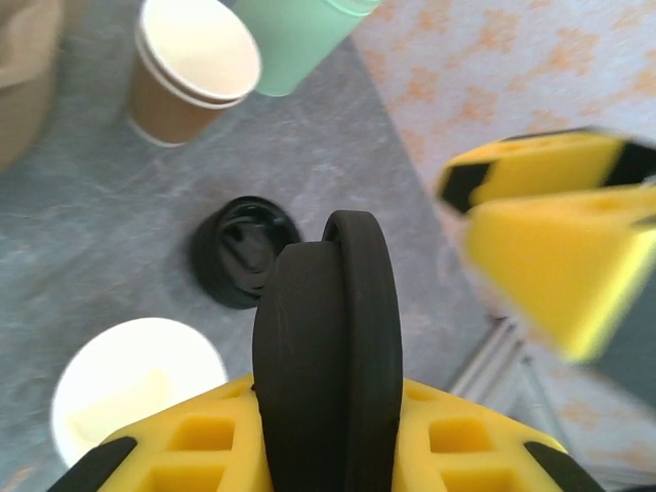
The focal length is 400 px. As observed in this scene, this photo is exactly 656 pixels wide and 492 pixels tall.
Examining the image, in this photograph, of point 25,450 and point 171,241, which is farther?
point 171,241

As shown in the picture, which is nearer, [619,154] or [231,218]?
[619,154]

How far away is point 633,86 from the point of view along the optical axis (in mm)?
448

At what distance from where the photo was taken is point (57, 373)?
27.0 centimetres

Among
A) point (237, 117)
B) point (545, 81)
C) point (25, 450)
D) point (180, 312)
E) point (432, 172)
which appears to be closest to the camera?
point (25, 450)

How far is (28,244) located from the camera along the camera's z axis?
0.915ft

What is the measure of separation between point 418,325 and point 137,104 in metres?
0.39

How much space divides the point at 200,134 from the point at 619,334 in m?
0.38

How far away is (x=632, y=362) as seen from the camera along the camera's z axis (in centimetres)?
8.8

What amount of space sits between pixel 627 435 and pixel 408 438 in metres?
0.72

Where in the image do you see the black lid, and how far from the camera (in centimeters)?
[241,254], 33.3 centimeters

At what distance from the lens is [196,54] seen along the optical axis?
28.1 centimetres

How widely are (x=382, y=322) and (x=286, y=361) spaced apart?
1.9 centimetres

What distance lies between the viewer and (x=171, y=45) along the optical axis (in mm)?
271

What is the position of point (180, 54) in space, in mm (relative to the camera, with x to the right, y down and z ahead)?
(-97, -131, 273)

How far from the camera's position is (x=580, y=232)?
0.08 metres

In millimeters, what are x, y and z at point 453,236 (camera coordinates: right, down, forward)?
(197, -16, 609)

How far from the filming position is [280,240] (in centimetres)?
35.8
